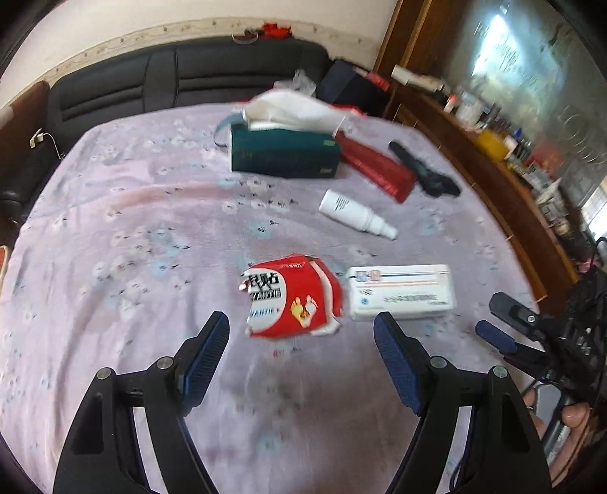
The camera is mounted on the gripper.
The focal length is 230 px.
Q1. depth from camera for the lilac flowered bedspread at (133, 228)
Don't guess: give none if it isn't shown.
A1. 21.6 cm.

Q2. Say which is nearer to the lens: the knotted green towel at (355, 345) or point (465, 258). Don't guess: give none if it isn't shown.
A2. none

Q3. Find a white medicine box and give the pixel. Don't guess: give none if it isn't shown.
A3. (402, 291)

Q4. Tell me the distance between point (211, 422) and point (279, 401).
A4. 5.9 cm.

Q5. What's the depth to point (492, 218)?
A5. 39.4 cm.

